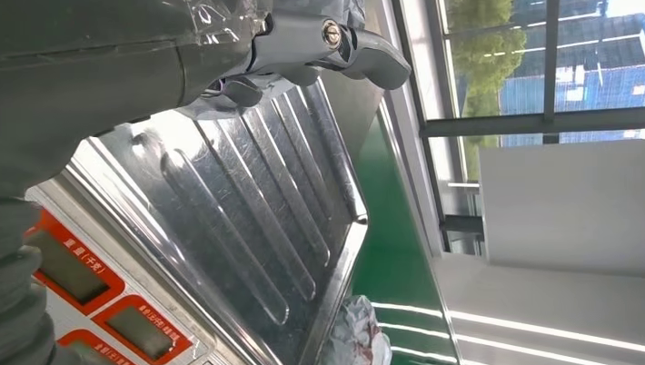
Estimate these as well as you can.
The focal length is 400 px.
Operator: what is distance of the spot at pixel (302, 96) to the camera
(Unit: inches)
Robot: 14.7
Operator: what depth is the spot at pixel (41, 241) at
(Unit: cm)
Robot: 18.1
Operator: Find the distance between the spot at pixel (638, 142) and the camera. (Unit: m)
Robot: 2.396
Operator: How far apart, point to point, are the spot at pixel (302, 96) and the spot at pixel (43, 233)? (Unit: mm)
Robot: 249
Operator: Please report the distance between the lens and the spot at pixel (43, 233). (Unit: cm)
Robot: 18.0
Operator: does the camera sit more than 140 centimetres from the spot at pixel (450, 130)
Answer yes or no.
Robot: yes
